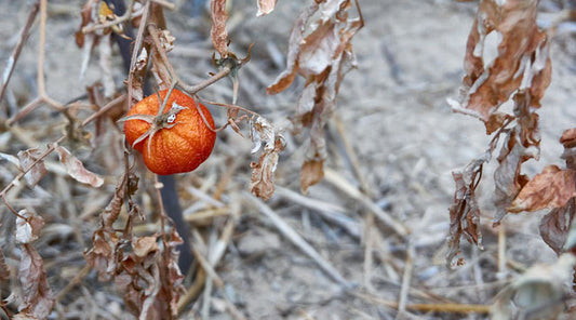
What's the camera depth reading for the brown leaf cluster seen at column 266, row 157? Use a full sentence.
The brown leaf cluster seen at column 266, row 157 sits 445 mm from the camera.
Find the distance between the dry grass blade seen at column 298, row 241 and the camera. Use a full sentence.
In this image, the depth of the dry grass blade seen at column 298, row 241 is roughly 664 mm.
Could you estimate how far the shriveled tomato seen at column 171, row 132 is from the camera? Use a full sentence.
The camera depth at the shriveled tomato seen at column 171, row 132 is 428 mm.
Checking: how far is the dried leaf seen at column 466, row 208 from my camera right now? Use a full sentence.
From the lens, the dried leaf seen at column 466, row 208 is about 470 mm away.
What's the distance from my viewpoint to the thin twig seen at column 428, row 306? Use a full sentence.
The depth of the thin twig seen at column 428, row 306 is 595 mm.
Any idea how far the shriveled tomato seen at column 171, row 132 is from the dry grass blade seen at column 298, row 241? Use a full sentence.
distance from the shriveled tomato seen at column 171, row 132 to the dry grass blade seen at column 298, row 241 is roughly 260 mm
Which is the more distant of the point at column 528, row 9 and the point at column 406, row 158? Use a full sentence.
Depth comparison of the point at column 528, row 9 and the point at column 406, row 158: the farther is the point at column 406, row 158.
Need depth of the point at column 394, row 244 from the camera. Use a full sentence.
In camera coordinates, the point at column 394, row 244 has a depth of 664 mm.
